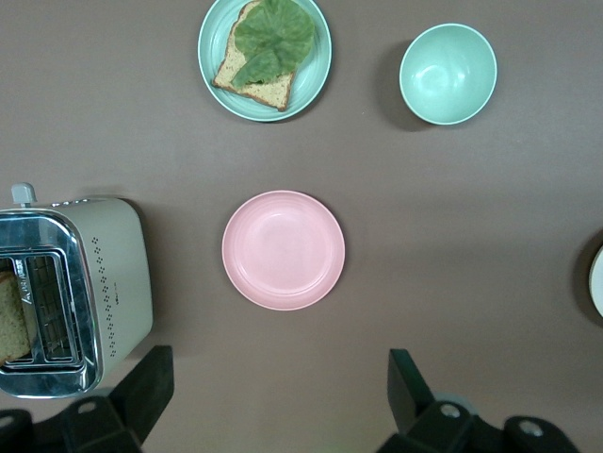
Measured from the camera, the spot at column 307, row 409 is 65.8cm away.
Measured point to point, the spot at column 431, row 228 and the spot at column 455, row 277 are 9.5cm apart.
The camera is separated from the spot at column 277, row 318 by 63.2cm.
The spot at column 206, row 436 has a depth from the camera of 67.5cm.
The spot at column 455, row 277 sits 60.9cm from the camera.
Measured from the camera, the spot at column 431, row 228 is 59.7cm away.
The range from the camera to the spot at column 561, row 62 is 54.8cm.
